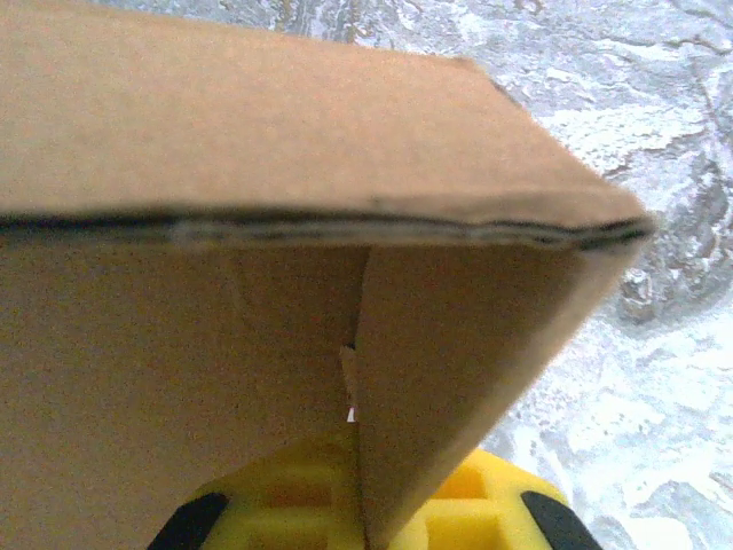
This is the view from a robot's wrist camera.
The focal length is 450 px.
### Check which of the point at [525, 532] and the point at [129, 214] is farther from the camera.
the point at [525, 532]

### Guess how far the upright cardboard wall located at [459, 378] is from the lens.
4.9 cm

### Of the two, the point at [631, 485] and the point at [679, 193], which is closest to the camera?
the point at [631, 485]

